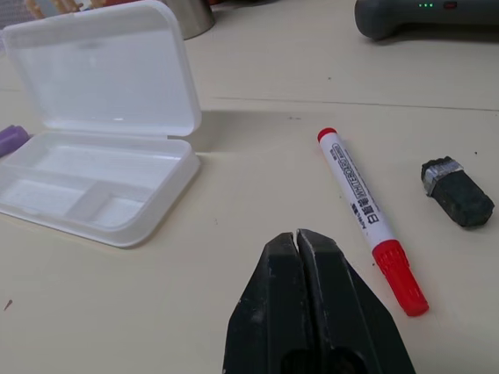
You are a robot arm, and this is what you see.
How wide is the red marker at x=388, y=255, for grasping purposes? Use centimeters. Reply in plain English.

The real-world width of the red marker at x=388, y=255 is close to 1.3 cm.

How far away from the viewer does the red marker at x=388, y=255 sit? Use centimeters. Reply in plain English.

The red marker at x=388, y=255 has a depth from the camera of 15.6 cm.

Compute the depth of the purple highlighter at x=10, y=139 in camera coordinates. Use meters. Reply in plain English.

The purple highlighter at x=10, y=139 sits 0.362 m from the camera.

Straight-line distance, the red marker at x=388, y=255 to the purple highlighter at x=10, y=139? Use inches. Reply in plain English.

A string stretched from the red marker at x=388, y=255 to the purple highlighter at x=10, y=139 would measure 15.6 in.

